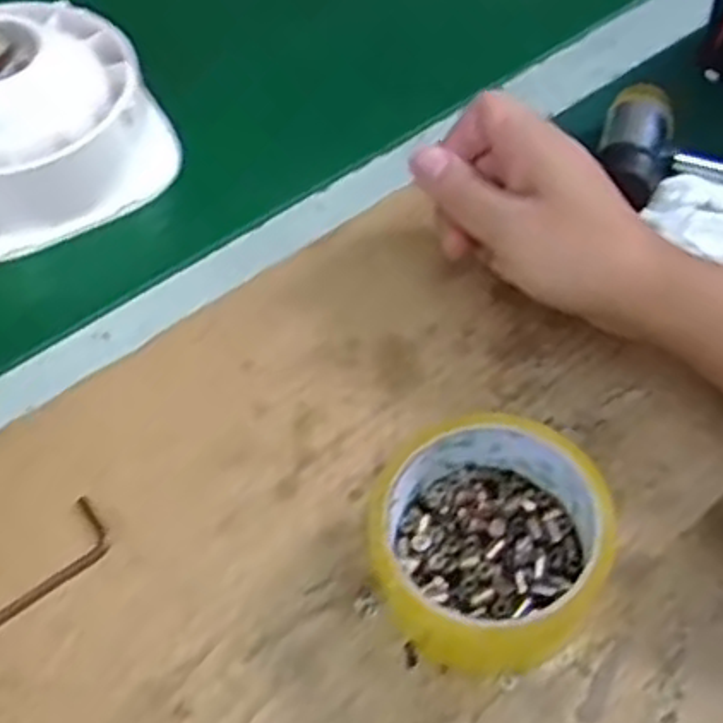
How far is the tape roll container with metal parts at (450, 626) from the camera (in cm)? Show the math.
Endpoints: (491, 412), (491, 675)
Actual size ≈ 10.3 cm
Size in the image = 675 − 412 = 263 px
Focal length ≈ 960 px
Distance from the camera = focal length × actual size / size in the image = 960 × 10.3 / 263 = 37.6 cm
